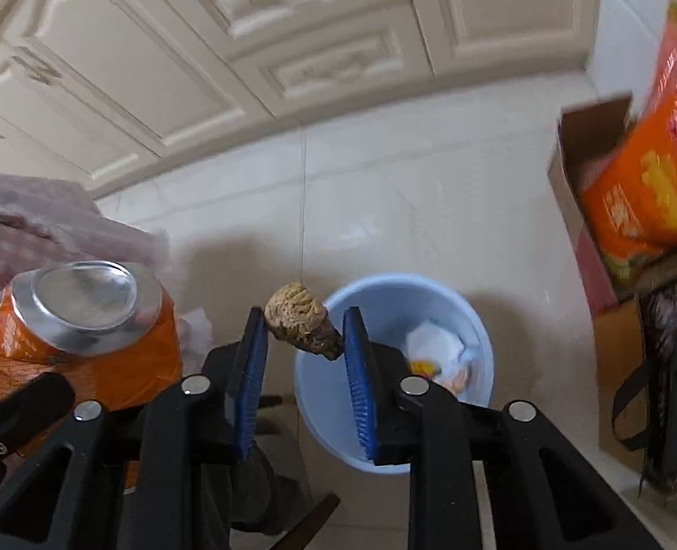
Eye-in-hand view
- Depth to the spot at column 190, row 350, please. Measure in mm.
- The spot at column 190, row 350 sits about 374 mm away.
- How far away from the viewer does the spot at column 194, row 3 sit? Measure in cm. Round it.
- The camera is 48 cm from the spot at column 194, row 3.
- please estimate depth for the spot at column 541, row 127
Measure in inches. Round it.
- It's 27 in away.
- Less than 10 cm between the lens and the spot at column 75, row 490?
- Yes.
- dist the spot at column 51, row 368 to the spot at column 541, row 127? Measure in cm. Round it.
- That's roughly 90 cm.
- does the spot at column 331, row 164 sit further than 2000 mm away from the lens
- No.
